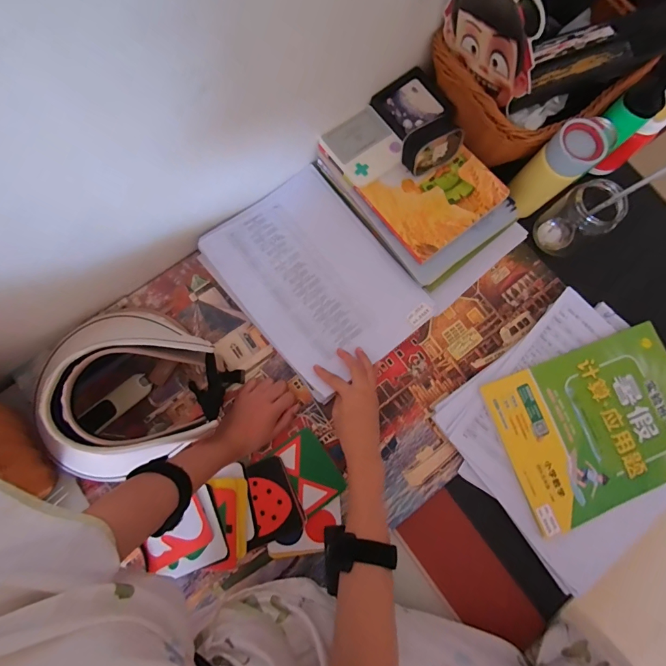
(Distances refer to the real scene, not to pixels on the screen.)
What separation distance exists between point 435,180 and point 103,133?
0.411 m

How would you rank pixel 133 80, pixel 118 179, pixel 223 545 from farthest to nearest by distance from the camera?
1. pixel 223 545
2. pixel 118 179
3. pixel 133 80

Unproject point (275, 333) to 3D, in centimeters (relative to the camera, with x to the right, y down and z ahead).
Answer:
(-8.2, 0.0, 53.8)

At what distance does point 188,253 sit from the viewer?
0.563 meters

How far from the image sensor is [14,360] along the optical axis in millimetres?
502

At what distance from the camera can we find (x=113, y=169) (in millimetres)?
385

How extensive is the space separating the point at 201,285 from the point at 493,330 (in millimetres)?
448

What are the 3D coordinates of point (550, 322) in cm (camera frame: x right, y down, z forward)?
(32.3, -1.7, 55.7)

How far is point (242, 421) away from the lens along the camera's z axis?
1.642 feet

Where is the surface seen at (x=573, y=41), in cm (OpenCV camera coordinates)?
(31.6, -38.3, 47.8)

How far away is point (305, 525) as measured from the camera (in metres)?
0.503

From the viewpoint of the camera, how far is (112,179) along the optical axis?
1.286 ft

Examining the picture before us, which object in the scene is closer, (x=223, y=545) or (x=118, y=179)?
(x=118, y=179)

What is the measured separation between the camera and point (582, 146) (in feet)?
1.517

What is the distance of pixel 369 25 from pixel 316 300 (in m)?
0.344

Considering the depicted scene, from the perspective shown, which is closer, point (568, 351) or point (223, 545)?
point (223, 545)

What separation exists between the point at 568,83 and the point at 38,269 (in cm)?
68.9

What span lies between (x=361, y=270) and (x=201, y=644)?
0.460 metres

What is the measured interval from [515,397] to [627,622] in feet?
2.912

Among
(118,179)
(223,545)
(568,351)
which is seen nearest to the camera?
(118,179)

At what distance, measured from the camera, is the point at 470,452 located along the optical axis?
51.7 centimetres

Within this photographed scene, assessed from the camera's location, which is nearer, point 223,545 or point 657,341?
point 223,545

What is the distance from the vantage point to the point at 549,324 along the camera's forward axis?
55.7 cm
